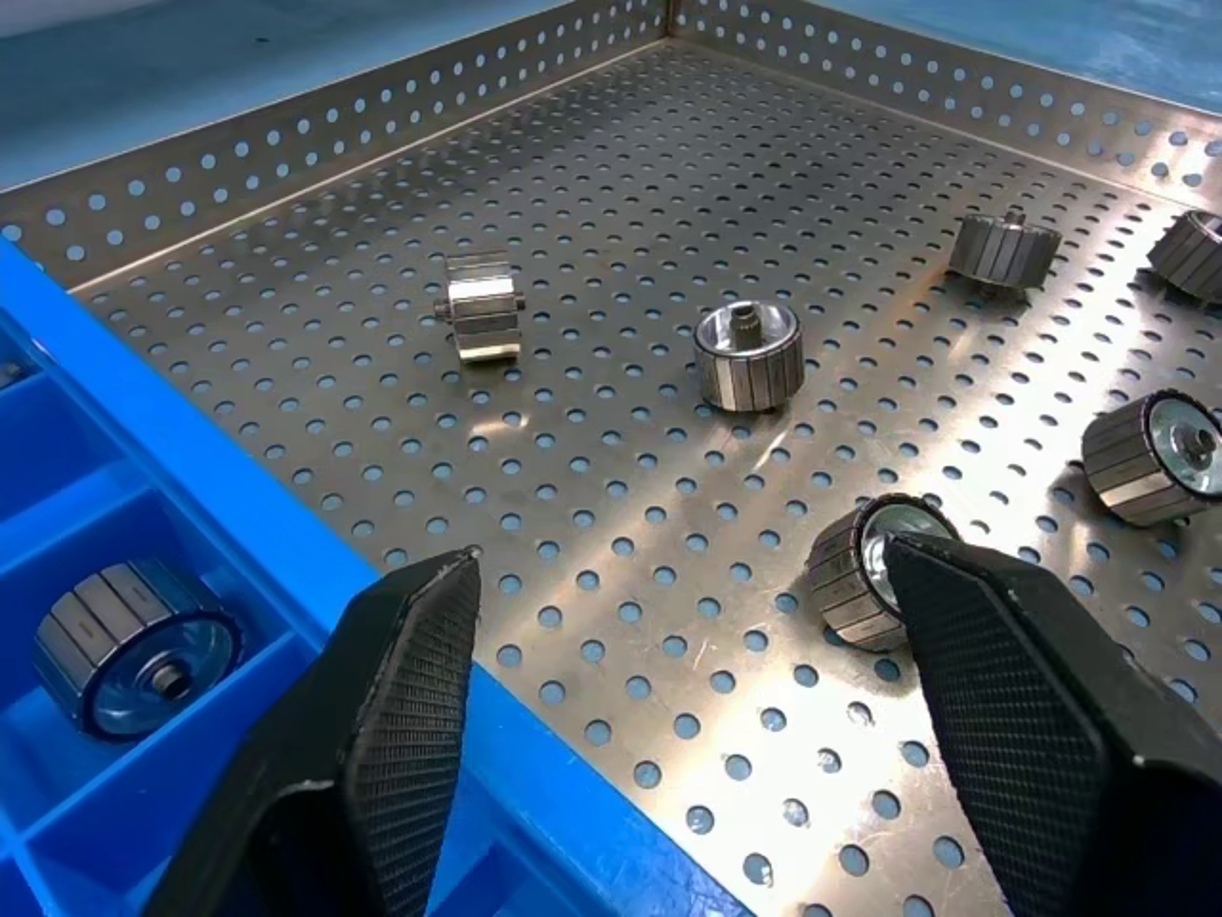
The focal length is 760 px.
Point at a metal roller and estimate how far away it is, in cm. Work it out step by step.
Location: (1152, 453)
Edge pixels: (1138, 402), (1176, 516)
Apparent span = √((1176 - 1138)² + (516 - 402)²) = 120 px
True span ≈ 3.6 cm
Depth = focal length · true span / apparent span = 760 · 3.6 / 120 = 22.8 cm
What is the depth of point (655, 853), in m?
0.105
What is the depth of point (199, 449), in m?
0.154
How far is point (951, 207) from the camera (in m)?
0.355
